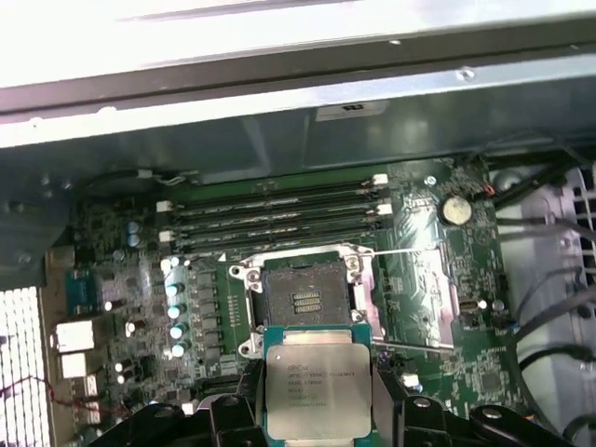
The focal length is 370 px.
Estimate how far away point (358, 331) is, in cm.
15.7
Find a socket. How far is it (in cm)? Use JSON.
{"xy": [307, 295], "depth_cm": 25.8}
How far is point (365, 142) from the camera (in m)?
0.21
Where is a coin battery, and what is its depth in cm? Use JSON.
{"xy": [455, 209], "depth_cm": 25.9}
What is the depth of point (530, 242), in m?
0.28
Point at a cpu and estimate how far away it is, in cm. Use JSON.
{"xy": [317, 381], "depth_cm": 15.1}
